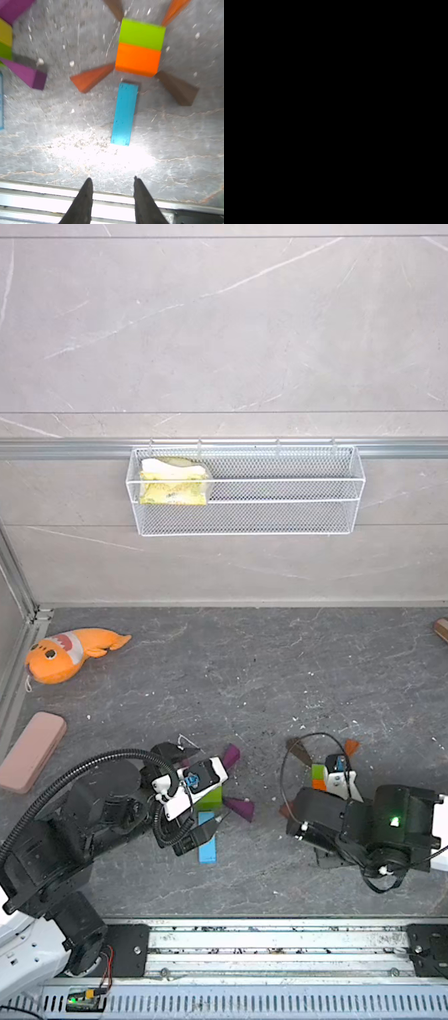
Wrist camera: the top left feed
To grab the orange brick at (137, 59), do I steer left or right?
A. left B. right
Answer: B. right
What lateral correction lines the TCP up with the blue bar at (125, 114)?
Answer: Right: 1.3 centimeters
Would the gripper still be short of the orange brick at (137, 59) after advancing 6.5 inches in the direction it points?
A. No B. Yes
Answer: A. No
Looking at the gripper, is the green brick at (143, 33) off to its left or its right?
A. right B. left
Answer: A. right
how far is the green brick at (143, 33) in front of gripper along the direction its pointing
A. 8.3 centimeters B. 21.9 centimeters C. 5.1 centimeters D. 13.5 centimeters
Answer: D. 13.5 centimeters
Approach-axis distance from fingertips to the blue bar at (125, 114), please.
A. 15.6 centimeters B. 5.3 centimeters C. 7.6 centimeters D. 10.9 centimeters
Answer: D. 10.9 centimeters
